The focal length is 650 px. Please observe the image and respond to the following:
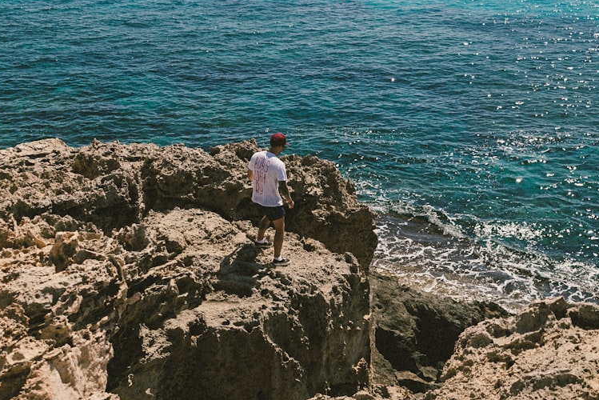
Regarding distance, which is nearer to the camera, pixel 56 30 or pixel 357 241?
pixel 357 241

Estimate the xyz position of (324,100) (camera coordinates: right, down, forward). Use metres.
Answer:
(0.99, -4.02, 26.58)

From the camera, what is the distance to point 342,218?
36.5ft

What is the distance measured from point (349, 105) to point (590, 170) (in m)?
9.33

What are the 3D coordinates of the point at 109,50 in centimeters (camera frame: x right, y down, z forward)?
(-947, -749, 3232)

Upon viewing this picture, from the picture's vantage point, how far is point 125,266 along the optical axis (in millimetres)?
7082

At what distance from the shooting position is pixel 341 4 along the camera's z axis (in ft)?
144

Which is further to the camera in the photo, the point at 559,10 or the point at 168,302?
the point at 559,10

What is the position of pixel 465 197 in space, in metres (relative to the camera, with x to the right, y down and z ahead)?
(4.88, -0.08, 19.56)

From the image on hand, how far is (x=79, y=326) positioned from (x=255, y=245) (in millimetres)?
3174

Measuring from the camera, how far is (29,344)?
579 centimetres

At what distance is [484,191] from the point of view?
1985 cm

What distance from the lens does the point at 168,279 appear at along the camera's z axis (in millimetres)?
7515

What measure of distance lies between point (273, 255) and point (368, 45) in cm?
2726

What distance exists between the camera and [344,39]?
3517cm

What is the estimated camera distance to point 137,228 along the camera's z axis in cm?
802

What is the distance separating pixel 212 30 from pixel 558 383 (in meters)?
33.1

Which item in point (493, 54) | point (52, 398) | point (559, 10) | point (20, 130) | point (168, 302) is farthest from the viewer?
point (559, 10)

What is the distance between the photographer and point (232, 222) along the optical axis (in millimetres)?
9728

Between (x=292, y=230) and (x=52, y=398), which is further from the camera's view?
(x=292, y=230)

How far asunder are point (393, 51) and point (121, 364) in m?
28.7

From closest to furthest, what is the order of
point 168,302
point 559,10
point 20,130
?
point 168,302 → point 20,130 → point 559,10

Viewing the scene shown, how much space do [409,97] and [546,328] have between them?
67.5 ft
